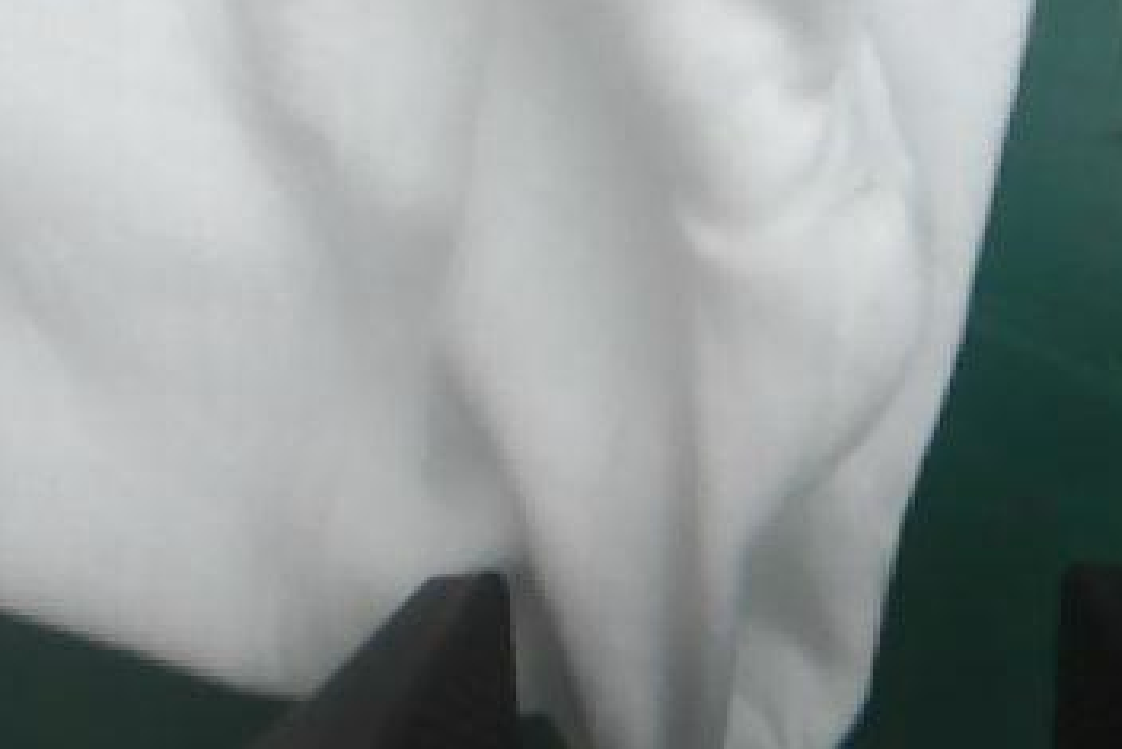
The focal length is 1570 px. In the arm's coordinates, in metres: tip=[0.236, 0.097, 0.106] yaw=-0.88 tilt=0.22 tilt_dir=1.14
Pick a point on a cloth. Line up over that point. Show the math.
Cloth: pixel (374, 58)
Going straight down, the gripper lands at: (784, 591)
Error right in the image ≈ -0.038 m
Error up in the image ≈ 0.047 m
Image right, in the arm's axes = (cos(yaw), sin(yaw)) = (cos(-0.88), sin(-0.88)) = (0.637, -0.771)
Image up, in the arm's axes = (-sin(yaw), cos(yaw)) = (0.771, 0.637)
Move = error right · image right + error up · image up = -0.038 · (0.637, -0.771) + 0.047 · (0.771, 0.637) = (0.012, 0.059) m
New position = tip + move = (0.236, 0.097) + (0.012, 0.059) = (0.248, 0.156) m
Length of the move = √(0.012² + 0.059²) = 0.060 m
Lined up already (within 0.02 m)? 0.060 ≥ 0.02, so no
